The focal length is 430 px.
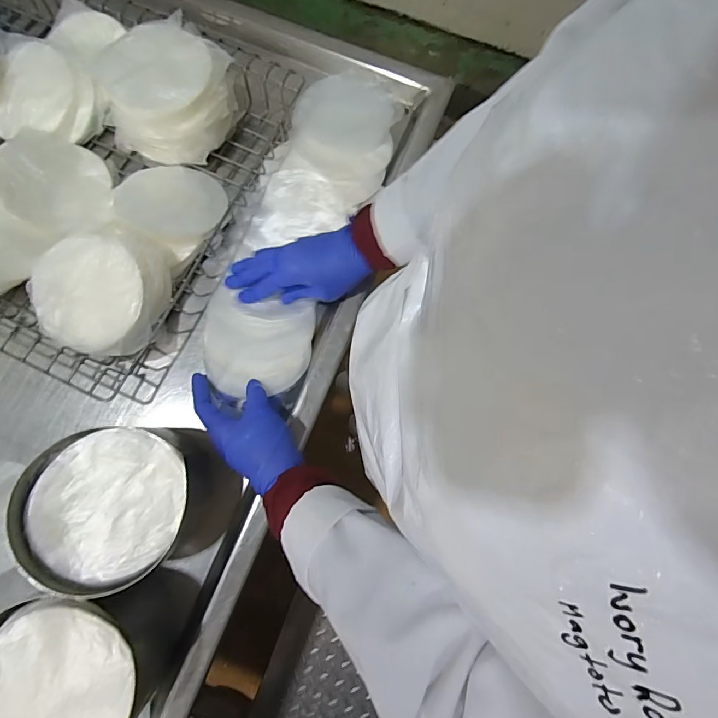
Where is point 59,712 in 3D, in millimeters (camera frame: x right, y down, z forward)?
(-234, 277, 340)

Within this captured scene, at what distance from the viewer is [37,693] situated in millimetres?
341

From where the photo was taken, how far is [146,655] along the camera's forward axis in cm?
42.3

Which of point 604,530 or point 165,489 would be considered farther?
point 165,489

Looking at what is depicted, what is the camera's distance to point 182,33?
20.25 inches

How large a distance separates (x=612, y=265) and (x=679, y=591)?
0.272 feet

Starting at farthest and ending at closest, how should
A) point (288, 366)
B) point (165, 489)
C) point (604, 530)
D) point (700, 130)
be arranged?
point (288, 366) → point (165, 489) → point (604, 530) → point (700, 130)

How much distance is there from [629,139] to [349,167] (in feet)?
1.611

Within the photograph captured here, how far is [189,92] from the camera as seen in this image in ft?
1.624

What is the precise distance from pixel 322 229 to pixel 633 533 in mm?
486

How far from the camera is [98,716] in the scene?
1.116 ft

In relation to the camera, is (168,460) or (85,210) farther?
(85,210)

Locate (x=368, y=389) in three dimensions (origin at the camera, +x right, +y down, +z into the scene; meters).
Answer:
(0.006, 0.021, 0.295)

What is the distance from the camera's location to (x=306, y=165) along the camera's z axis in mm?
545

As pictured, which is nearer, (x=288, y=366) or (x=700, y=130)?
(x=700, y=130)

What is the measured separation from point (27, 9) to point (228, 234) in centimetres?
44.5

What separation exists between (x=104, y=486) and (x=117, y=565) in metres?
0.069

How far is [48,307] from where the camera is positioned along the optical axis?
1.518ft

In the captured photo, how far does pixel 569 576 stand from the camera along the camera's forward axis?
0.126 metres

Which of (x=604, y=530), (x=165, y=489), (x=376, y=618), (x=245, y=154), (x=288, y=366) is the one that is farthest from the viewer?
(x=245, y=154)

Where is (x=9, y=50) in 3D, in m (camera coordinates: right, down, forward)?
(-0.442, -0.390, 0.549)

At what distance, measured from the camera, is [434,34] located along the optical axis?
1.363 m

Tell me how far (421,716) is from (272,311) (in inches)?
15.64
